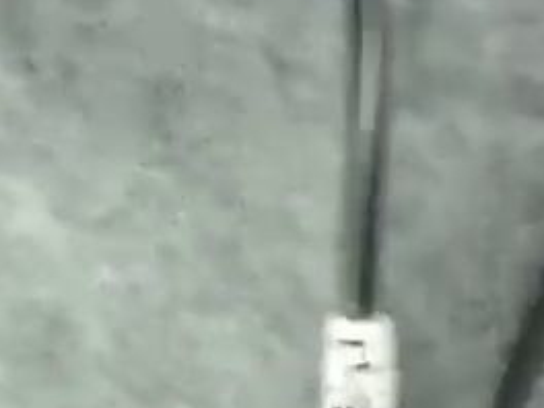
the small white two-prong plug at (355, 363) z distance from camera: 13.3 centimeters.
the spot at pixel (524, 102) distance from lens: 13.8 centimeters.
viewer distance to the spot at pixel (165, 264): 14.8 centimeters.
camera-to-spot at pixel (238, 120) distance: 14.3 centimeters.
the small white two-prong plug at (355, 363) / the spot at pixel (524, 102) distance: 4.6 centimeters.
